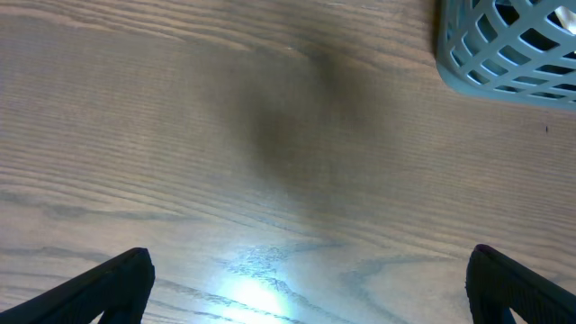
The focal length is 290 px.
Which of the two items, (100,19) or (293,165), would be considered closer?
(293,165)

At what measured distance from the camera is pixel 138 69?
31.1 cm

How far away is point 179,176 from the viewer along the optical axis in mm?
294

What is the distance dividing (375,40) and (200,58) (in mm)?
191

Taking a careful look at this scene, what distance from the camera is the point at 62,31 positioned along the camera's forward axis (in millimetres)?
317

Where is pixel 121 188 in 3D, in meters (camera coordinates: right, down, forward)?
(-0.169, 0.026, 0.293)

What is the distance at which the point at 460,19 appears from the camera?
0.24 m

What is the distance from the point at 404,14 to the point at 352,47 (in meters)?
0.07

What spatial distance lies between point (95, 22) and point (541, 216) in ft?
1.68

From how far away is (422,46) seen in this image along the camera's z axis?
1.035 feet

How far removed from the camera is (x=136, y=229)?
287 millimetres

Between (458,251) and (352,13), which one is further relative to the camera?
(352,13)

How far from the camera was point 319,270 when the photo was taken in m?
0.28

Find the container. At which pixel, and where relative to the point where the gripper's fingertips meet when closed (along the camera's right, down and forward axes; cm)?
(504,54), offset (16.0, -11.4, 12.0)

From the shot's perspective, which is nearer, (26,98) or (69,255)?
(69,255)

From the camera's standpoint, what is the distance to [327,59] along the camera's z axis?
31.3 cm

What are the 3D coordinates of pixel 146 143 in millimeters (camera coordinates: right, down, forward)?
(-148, -20, 299)

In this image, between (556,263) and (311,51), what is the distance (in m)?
0.32
